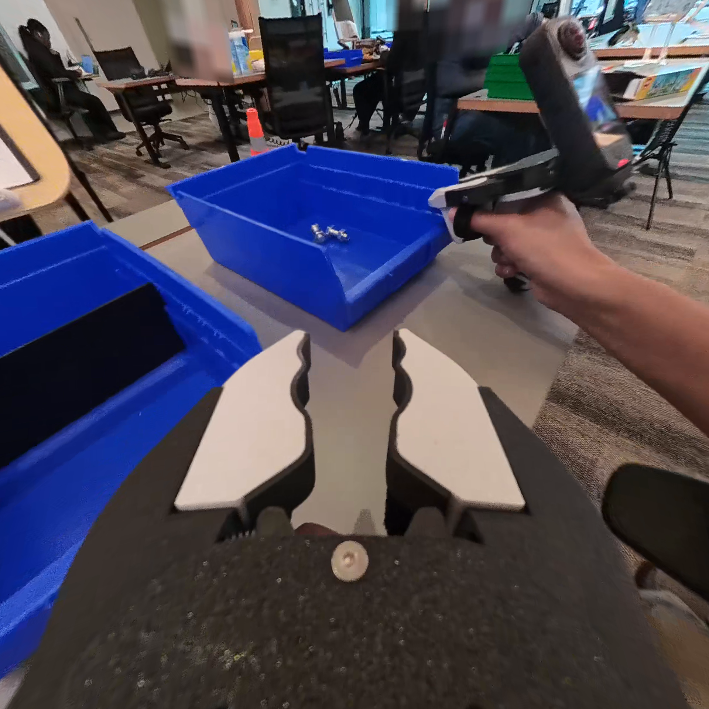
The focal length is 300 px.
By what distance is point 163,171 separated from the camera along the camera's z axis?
3424mm

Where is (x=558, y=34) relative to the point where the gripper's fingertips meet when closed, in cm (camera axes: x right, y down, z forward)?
(13.7, -20.4, 5.4)

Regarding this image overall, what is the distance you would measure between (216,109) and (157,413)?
9.758ft

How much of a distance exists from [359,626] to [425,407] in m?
0.052

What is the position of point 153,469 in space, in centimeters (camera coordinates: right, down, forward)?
(-4.6, 2.6, 6.8)

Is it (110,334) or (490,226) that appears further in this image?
(490,226)

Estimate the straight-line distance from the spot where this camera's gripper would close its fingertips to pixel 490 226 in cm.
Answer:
22.2

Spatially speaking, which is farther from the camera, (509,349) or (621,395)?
(621,395)

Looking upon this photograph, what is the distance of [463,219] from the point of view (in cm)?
30.6

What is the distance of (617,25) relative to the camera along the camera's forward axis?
7.863 ft

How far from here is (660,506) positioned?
0.222m

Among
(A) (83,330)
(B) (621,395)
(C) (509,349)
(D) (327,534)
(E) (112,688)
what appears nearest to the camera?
(E) (112,688)

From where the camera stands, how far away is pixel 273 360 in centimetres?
10.4

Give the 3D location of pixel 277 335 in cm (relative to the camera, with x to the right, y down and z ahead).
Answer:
(-8.2, -2.1, 31.9)

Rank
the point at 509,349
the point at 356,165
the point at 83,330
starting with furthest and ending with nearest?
the point at 356,165 → the point at 509,349 → the point at 83,330

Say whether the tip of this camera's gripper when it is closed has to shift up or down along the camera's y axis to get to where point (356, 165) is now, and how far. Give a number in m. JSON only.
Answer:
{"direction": "up", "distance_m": 0.253}

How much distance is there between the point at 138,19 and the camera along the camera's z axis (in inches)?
183.21

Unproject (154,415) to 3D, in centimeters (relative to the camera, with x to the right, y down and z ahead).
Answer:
(-17.3, 5.2, 25.7)

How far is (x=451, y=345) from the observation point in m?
0.289

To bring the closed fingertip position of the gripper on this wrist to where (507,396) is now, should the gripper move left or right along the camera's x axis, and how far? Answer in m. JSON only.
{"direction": "right", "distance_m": 0.128}

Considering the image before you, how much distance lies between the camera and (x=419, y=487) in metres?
0.068

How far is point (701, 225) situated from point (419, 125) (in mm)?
3135

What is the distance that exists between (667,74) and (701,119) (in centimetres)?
365.7

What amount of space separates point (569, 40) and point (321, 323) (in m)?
0.281

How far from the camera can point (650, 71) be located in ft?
3.341

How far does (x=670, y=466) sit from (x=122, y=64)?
229.71 inches

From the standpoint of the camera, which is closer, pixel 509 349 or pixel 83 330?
pixel 83 330
